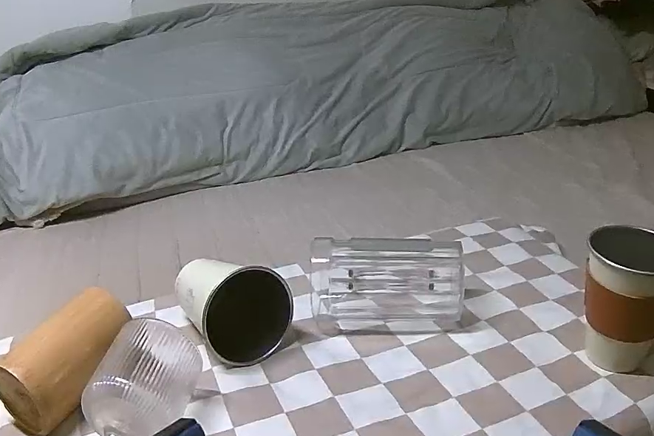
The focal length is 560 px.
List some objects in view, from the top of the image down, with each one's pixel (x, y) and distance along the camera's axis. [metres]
- clear ribbed glass: [359, 284], 0.472 m
- white cup: [243, 313], 0.449 m

